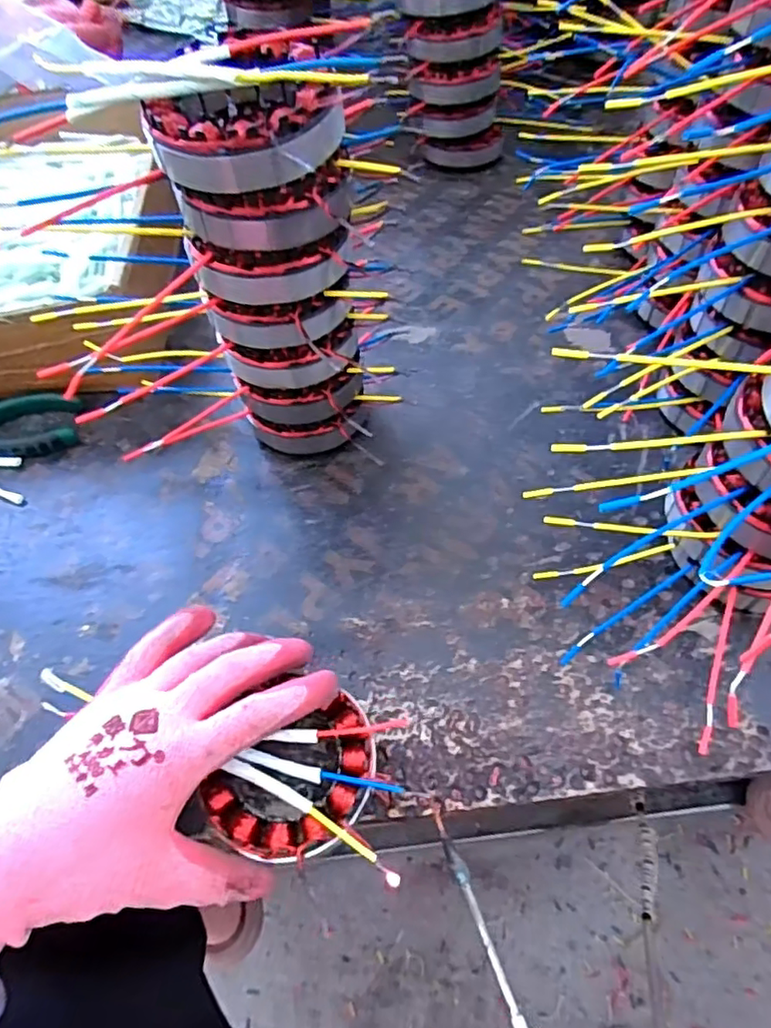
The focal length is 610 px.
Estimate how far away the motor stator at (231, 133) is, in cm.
27.1
